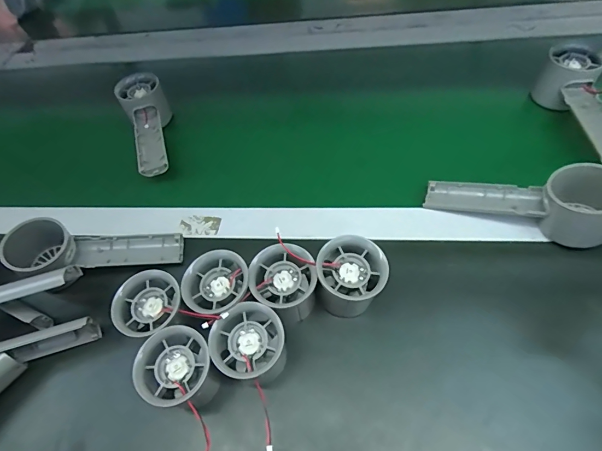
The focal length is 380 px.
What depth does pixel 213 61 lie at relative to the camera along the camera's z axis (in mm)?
590

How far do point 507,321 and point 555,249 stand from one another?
0.083 metres

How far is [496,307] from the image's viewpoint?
33.3cm

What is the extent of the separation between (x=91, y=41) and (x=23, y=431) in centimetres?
60.6

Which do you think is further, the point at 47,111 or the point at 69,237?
the point at 47,111

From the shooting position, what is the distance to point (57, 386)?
0.316 meters

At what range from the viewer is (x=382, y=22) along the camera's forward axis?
0.594 m

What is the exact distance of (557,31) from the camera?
0.549m

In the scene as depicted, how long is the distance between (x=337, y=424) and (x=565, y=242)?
0.849ft

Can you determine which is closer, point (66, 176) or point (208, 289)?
point (208, 289)

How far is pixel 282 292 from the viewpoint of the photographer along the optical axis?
30.2 cm

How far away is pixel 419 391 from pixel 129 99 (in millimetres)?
452

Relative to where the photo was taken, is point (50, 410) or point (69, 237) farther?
point (69, 237)

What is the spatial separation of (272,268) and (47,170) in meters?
0.753

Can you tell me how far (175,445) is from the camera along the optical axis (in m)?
0.282

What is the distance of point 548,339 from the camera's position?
32.4cm

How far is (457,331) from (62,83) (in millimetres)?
725

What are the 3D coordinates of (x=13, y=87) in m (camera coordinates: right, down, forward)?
(-0.489, -0.234, 0.617)

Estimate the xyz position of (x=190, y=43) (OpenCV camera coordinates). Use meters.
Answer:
(-0.190, -0.311, 0.637)

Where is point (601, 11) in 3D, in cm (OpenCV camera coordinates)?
(41.8, -29.9, 54.5)

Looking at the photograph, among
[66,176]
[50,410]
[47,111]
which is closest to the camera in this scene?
[50,410]

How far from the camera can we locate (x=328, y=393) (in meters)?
0.304

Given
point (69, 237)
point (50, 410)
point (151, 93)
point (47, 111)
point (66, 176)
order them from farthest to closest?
1. point (66, 176)
2. point (47, 111)
3. point (151, 93)
4. point (69, 237)
5. point (50, 410)
